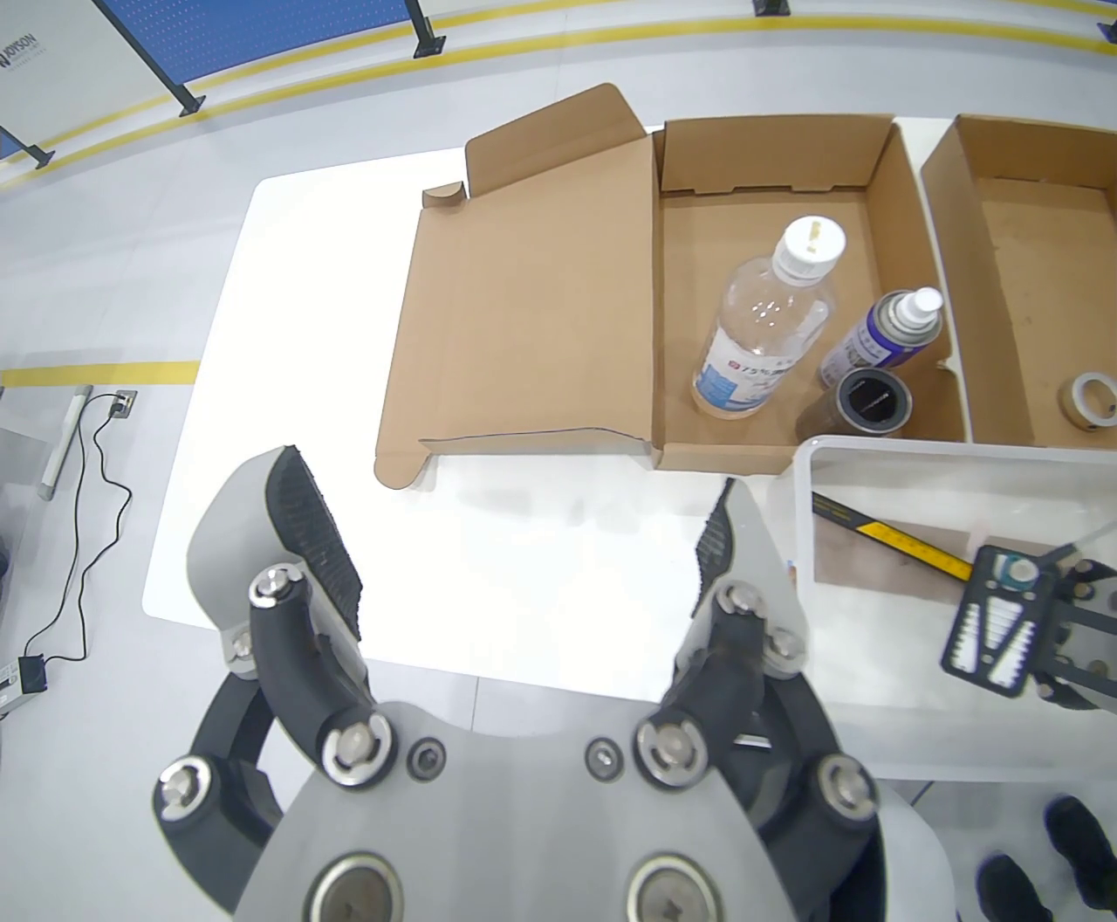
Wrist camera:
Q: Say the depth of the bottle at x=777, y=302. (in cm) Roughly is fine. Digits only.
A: 23
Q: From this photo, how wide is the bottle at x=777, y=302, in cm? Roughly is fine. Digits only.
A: 6
